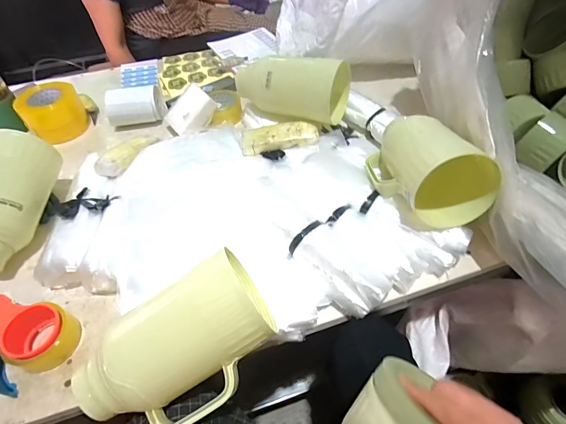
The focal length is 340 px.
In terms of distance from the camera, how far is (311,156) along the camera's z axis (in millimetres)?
719

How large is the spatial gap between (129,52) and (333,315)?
118.5 centimetres

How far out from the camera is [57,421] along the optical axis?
0.48 meters

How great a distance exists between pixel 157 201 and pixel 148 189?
0.05 meters

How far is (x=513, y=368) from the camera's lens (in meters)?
0.74

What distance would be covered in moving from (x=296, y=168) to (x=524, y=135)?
0.42 m

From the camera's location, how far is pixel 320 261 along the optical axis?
0.55m

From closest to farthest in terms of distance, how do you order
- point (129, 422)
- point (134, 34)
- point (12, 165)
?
1. point (129, 422)
2. point (12, 165)
3. point (134, 34)

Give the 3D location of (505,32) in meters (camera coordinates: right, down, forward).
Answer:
(0.428, -0.347, 0.665)

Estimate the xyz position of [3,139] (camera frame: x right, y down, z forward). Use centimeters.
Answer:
(-51.7, -13.4, 63.7)

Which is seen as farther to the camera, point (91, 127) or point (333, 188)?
point (91, 127)

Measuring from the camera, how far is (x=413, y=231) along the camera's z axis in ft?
1.97

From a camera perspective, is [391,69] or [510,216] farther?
[391,69]

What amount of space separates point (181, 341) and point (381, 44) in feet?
2.73

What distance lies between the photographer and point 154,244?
602 mm

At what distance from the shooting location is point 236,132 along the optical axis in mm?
824

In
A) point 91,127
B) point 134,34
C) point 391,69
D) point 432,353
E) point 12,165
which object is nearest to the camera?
point 12,165

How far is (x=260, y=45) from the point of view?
1113 mm

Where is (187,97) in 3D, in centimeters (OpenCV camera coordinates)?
(-23.5, -28.1, 84.6)

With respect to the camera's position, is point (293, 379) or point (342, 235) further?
point (293, 379)

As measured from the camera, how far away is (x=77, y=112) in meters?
0.90

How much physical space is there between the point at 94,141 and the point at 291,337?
0.72 metres

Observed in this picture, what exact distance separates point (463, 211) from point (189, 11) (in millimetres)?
1301
